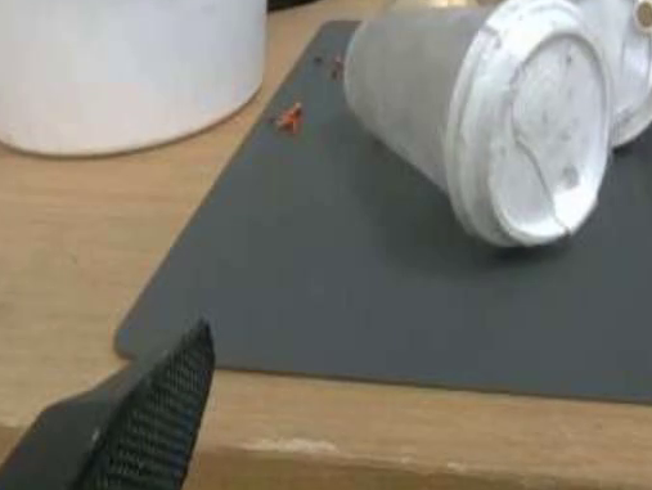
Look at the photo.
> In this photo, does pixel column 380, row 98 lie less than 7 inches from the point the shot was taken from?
no
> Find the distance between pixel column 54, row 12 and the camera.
14.2 inches
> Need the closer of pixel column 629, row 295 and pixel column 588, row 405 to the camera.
pixel column 588, row 405
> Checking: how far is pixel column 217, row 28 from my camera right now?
15.9 inches
